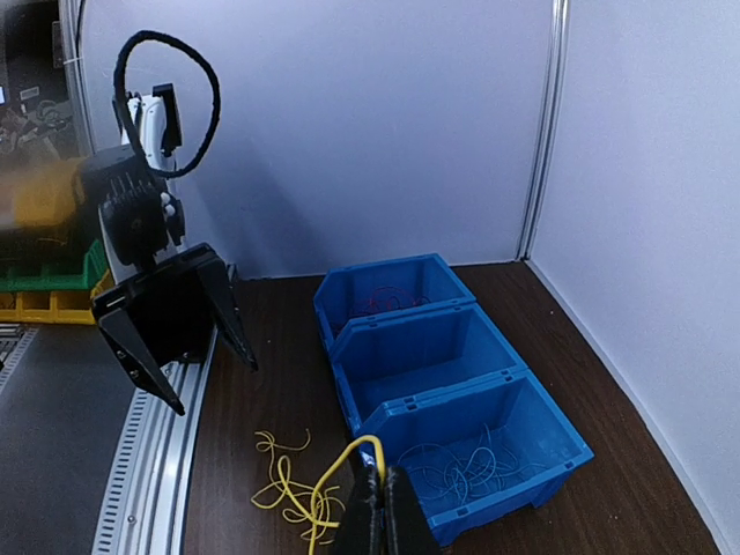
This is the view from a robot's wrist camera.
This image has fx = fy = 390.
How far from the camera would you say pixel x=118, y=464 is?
Approx. 43.8 cm.
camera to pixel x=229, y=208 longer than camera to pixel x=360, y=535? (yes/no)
Yes.
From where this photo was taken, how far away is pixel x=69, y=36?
Approx. 51.7 cm.
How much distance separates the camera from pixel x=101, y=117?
Approx. 63.8 cm.
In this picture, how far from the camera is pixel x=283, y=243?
Approx. 88.0 cm.
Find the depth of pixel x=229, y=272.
Approx. 86.6 cm.
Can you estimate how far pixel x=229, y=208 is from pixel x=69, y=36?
Approx. 53.5 cm.
